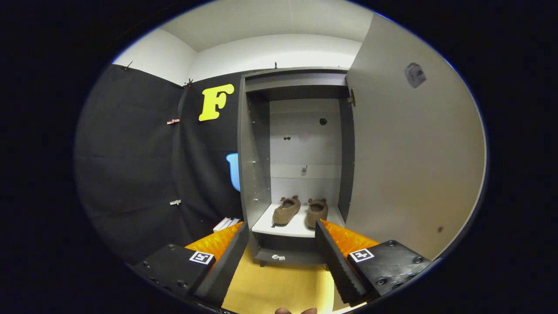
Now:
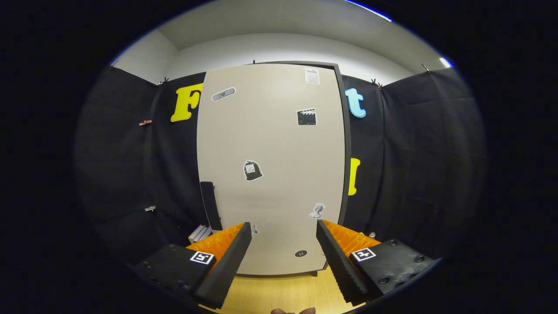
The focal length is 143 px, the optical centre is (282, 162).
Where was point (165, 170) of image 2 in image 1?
[193, 166]
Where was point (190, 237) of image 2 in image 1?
[214, 229]
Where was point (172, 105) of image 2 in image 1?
[200, 105]
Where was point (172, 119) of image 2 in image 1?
[201, 118]
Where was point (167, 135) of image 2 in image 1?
[195, 134]
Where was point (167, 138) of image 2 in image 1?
[195, 136]
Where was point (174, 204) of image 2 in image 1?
[200, 198]
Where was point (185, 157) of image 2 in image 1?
[213, 153]
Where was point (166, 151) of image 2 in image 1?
[194, 148]
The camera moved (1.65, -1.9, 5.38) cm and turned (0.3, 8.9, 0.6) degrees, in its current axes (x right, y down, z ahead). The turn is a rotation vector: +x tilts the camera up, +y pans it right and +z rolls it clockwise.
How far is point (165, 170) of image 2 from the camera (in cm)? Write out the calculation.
Same point in image 1: (193, 166)
Lens distortion: too large to triangulate
Estimated depth ≈ 72.1 cm
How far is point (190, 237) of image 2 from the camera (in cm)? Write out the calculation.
Same point in image 1: (214, 229)
Lens distortion: too large to triangulate
Estimated depth ≈ 45.8 cm
